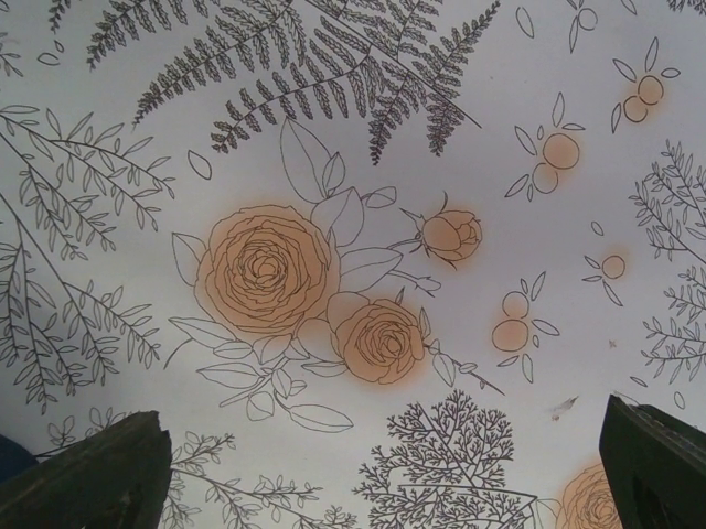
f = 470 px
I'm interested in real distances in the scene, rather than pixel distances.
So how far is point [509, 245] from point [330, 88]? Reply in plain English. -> Best guess: 7.3 centimetres.
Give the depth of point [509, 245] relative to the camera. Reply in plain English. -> It's roughly 14.8 centimetres from the lens.
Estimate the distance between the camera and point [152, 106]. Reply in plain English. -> 13.4 centimetres or so.
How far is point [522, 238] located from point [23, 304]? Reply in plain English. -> Around 14.7 centimetres.
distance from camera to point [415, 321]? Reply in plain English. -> Close to 14.8 centimetres.
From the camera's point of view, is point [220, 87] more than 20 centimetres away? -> No.
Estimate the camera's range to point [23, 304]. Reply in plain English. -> That's 13.7 centimetres.
